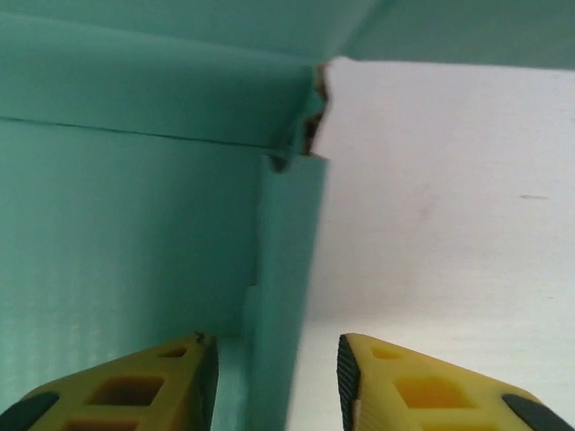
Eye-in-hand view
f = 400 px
How far am I from the paper box located at [104, 228], measured at the fingertips in inches? Roughly is fine. Leave out the unit.

2

